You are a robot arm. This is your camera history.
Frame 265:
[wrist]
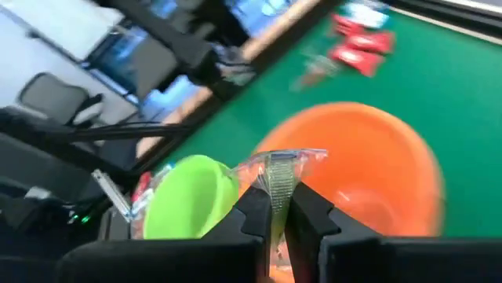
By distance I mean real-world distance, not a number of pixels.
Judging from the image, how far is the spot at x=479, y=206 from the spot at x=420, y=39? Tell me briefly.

Approximately 10.6in.

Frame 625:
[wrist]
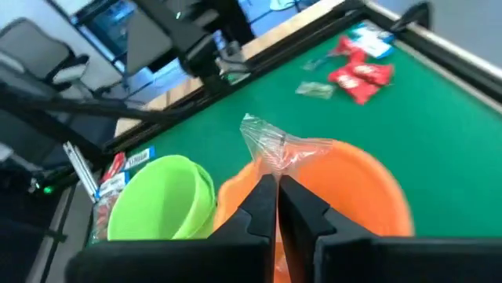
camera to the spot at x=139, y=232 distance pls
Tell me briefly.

14.7in or so.

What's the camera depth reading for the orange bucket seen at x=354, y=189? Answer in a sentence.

Its depth is about 9.9in.

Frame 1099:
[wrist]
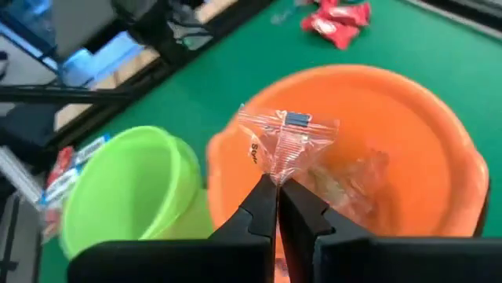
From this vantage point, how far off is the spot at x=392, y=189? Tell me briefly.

Maybe 8.1in.

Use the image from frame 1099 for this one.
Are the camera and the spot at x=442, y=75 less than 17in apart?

Yes.

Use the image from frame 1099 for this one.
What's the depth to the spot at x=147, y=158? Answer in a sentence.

Its depth is about 12.7in.

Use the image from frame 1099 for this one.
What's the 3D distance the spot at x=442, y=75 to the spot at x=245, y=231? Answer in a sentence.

It's about 13.9in.

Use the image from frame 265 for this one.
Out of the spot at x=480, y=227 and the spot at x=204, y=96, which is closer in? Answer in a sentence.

I'd say the spot at x=480, y=227.

